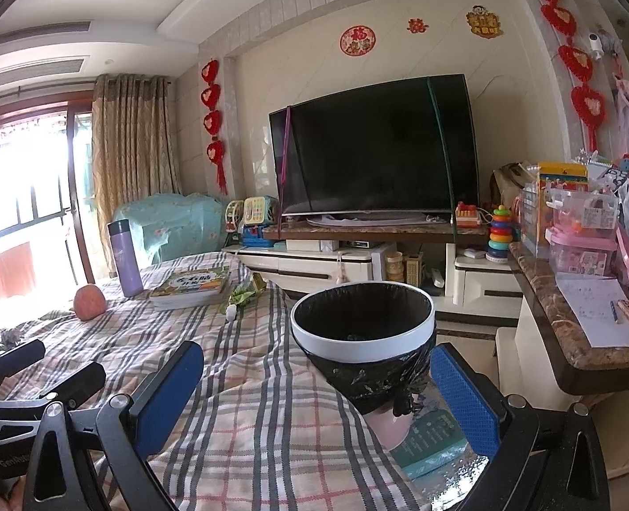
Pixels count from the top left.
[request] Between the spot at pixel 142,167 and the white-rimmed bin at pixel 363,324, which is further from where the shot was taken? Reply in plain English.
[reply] The spot at pixel 142,167, it's more distant.
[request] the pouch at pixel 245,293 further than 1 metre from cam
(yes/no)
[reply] no
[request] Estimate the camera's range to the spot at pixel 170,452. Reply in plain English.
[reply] 0.167 metres, roughly.
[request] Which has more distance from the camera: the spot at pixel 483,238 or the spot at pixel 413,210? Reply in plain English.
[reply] The spot at pixel 413,210, it's more distant.
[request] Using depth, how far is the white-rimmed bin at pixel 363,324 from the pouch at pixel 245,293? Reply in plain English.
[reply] Approximately 0.211 metres.
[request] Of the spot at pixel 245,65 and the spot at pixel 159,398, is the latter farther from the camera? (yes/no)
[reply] no
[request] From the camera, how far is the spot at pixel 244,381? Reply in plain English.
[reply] I'd say 0.269 metres.
